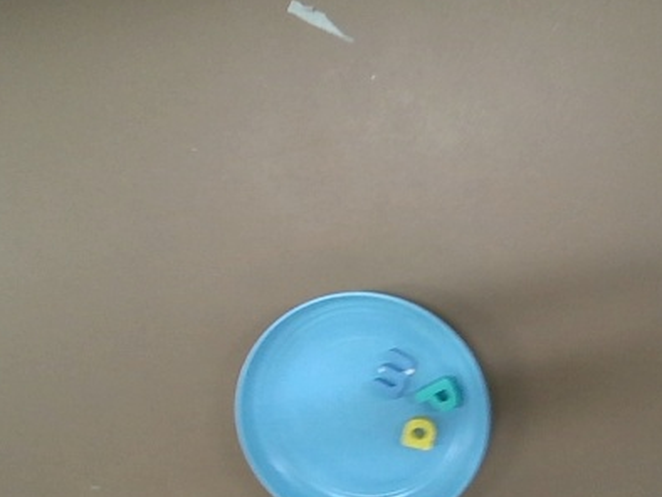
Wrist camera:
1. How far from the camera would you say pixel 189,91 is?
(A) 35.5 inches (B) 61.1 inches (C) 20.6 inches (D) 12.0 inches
(C)
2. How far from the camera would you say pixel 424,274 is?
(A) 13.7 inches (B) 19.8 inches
(B)
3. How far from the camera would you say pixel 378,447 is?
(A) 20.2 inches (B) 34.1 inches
(A)
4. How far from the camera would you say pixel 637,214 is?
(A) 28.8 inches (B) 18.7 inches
(B)
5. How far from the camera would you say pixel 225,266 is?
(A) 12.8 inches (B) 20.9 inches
(B)
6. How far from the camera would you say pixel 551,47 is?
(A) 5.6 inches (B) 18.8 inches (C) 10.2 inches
(B)
